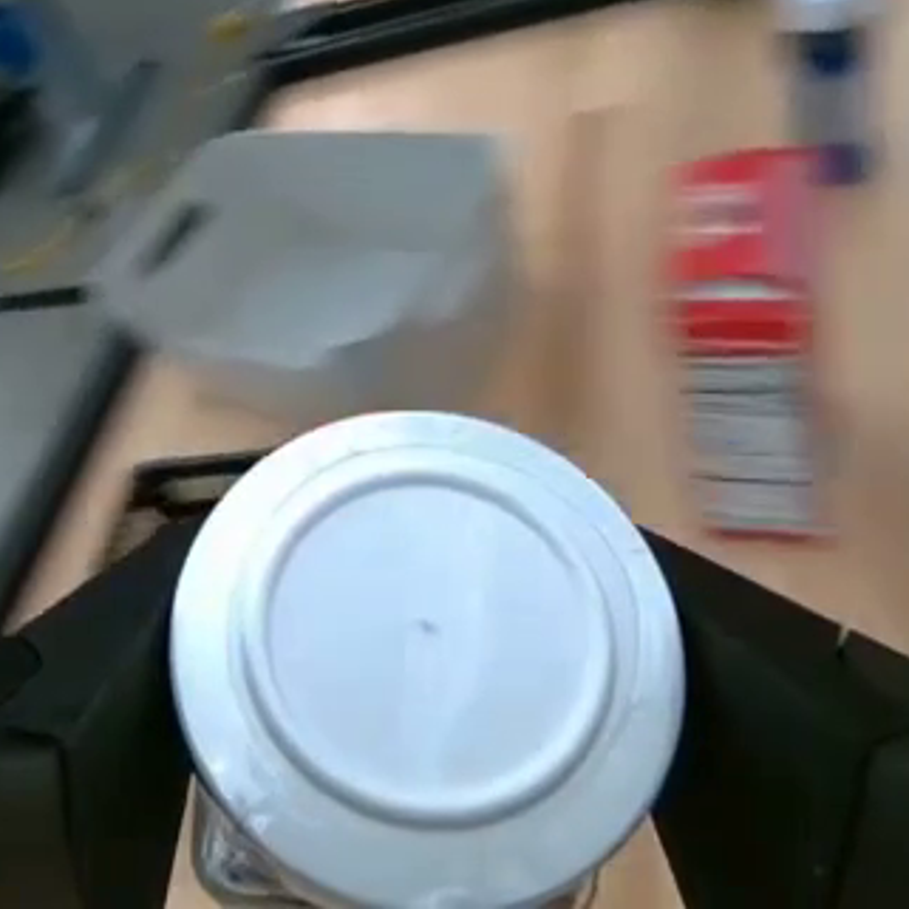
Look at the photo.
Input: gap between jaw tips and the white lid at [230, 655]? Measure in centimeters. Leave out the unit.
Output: 3.7
